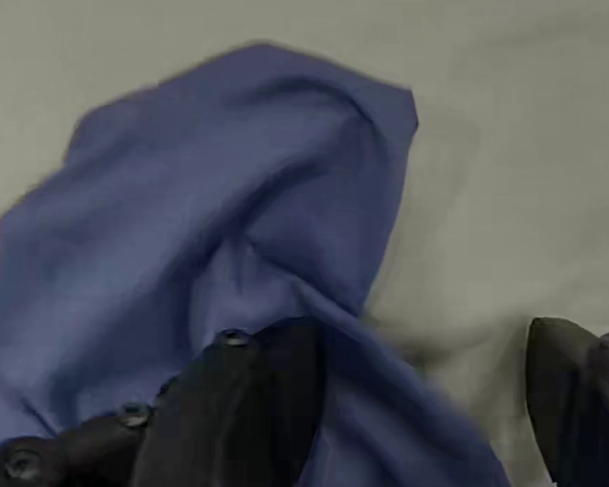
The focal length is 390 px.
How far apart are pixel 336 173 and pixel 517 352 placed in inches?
2.97

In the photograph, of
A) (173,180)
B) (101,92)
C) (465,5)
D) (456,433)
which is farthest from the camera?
(101,92)

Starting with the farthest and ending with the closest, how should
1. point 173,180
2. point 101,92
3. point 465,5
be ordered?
point 101,92, point 465,5, point 173,180

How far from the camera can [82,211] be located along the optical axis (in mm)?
116

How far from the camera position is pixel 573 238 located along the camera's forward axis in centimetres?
10.6

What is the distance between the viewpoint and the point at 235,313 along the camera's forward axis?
108 millimetres

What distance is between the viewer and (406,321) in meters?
0.115

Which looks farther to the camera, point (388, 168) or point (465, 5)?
point (465, 5)

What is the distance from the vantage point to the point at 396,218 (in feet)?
0.382

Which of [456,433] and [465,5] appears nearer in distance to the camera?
[456,433]

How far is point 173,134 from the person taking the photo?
116 mm

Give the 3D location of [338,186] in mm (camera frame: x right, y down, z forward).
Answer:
(9, -15, 107)

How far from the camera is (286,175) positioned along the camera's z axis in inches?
4.22

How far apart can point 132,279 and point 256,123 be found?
0.057 metres

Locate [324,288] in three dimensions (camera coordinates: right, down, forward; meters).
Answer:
(0.005, 0.012, 0.105)

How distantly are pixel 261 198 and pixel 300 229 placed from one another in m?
0.014

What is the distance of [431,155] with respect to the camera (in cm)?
12.5

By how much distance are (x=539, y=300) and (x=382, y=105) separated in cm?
7.7

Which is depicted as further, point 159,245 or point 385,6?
point 385,6

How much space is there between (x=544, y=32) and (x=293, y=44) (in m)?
0.108

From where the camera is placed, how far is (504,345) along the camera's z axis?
0.107 m

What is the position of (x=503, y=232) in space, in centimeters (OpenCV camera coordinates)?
(6.2, -0.2, 11.3)

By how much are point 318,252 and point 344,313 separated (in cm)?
1.7
